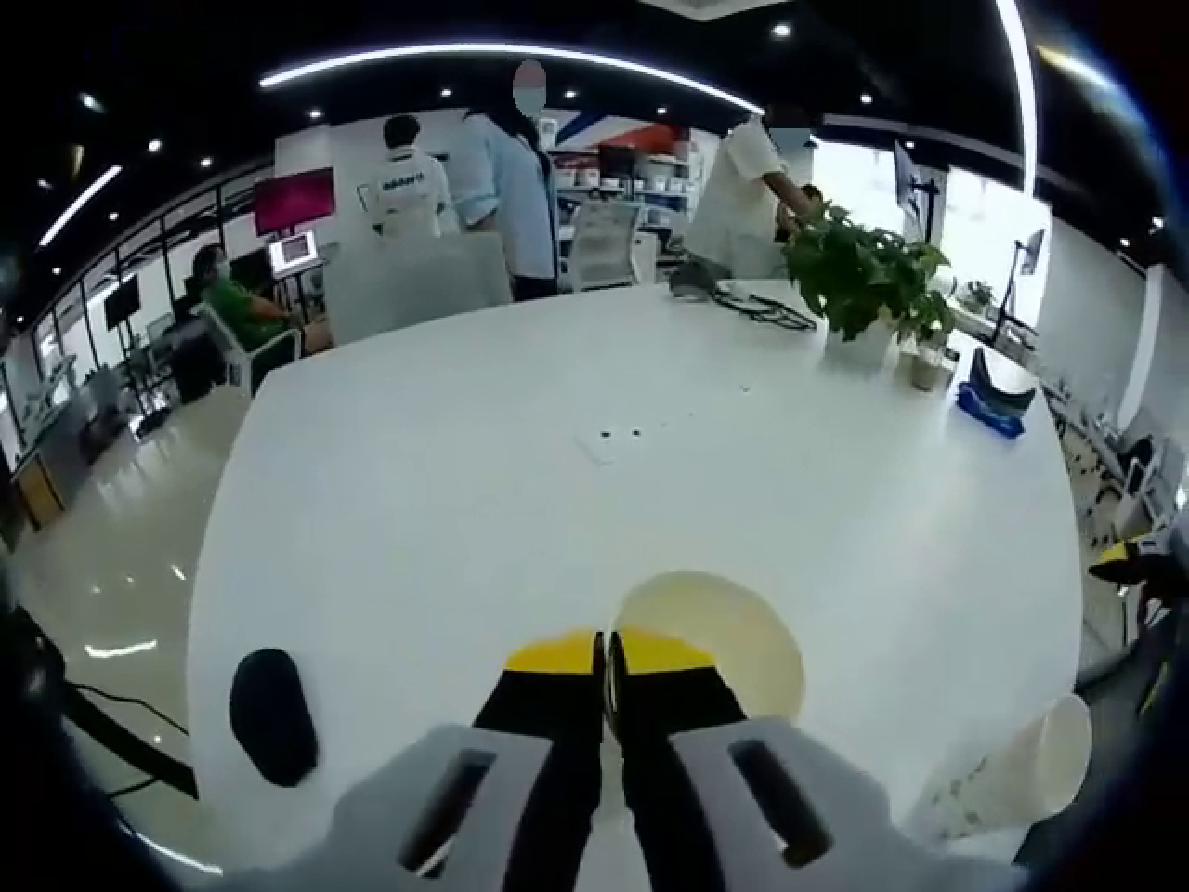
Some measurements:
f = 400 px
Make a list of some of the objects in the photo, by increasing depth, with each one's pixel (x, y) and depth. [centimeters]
green potted plant: [870, 285], 52.3 cm
black cable: [753, 307], 91.5 cm
white office chair: [601, 255], 210.7 cm

